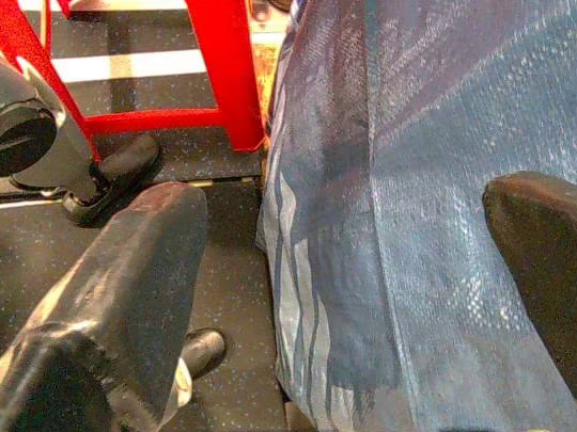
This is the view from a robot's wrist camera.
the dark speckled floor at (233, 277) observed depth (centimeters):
76
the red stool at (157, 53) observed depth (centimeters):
84
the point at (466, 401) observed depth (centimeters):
22
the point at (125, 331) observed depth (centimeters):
6
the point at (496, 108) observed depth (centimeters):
18
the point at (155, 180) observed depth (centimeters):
79
